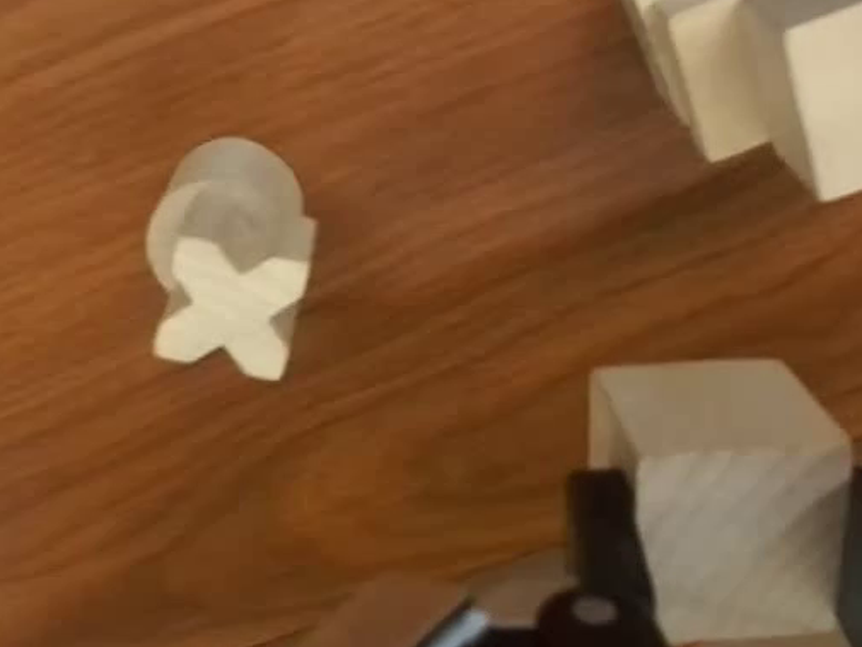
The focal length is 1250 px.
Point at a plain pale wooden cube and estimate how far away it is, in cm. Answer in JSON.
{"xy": [717, 434], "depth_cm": 16.6}
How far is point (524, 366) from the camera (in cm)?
29.9
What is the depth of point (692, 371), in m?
0.191
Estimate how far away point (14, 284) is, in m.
0.281
